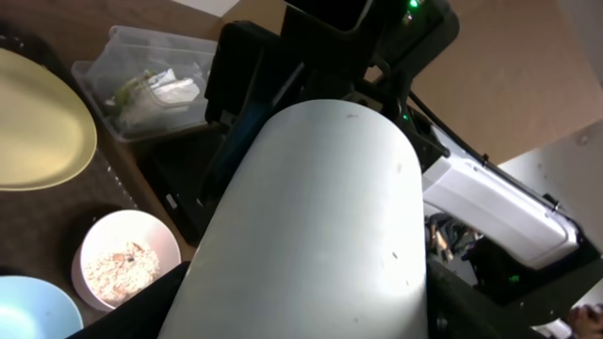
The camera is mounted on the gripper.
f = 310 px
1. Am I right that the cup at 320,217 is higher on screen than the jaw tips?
Yes.
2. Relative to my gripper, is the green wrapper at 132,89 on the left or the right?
Pretty sure it's left.
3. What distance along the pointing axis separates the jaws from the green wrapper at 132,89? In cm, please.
About 37.0 cm, forward only.
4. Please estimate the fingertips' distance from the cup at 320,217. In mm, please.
30 mm, roughly.
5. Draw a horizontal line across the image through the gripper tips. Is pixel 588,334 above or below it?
In the image, pixel 588,334 is below the gripper tips.
